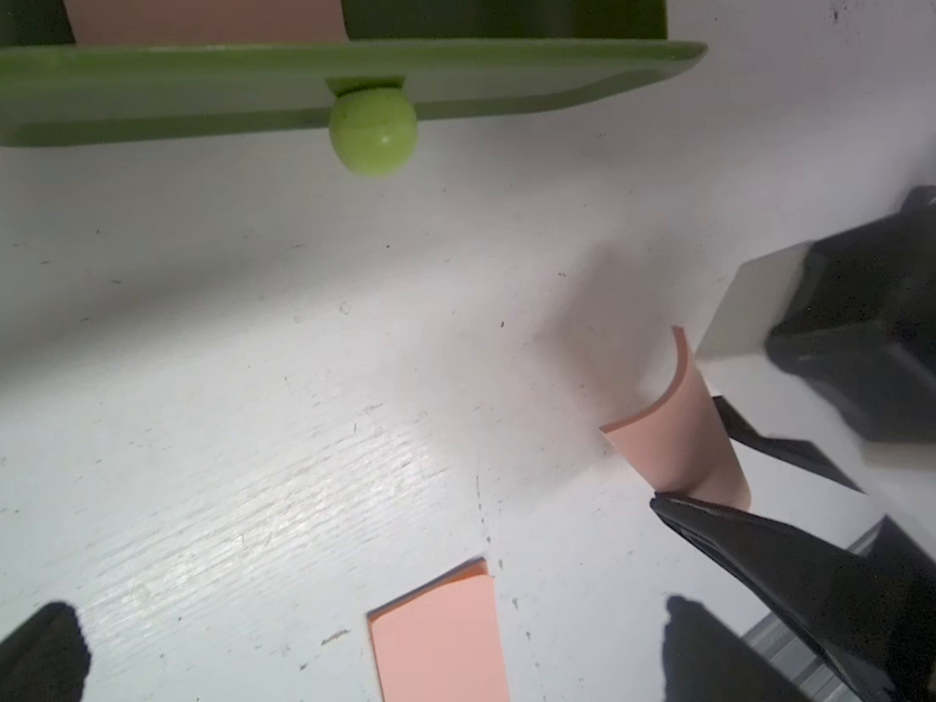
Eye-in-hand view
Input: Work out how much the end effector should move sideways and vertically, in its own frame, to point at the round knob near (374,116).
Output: 0.3 centimeters left, 6.3 centimeters up
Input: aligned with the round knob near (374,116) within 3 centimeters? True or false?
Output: false
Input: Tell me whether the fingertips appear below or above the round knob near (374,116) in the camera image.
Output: below
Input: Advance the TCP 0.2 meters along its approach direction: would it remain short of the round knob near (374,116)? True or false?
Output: false
